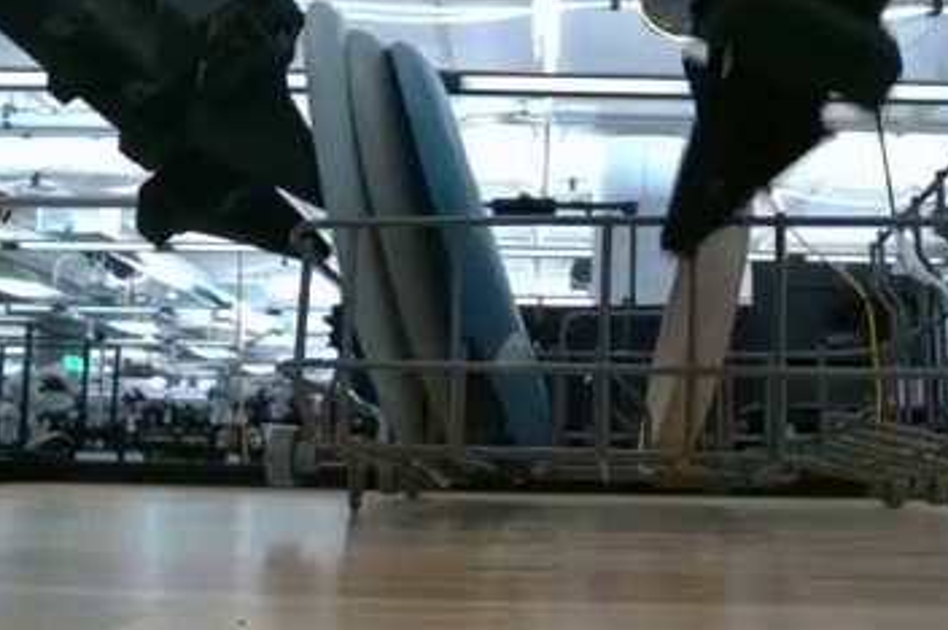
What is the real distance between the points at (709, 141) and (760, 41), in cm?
7.8
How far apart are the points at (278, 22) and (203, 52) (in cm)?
8.5
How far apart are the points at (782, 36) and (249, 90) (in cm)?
23.7
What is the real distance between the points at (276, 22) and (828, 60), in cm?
29.0
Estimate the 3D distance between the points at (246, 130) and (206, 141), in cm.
1.7
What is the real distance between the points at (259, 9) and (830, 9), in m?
0.242
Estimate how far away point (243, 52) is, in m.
0.367
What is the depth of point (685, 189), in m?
0.328
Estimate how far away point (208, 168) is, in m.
0.443
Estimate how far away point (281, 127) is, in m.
0.386
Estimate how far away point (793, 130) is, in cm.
30.2
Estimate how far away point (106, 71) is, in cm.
38.2
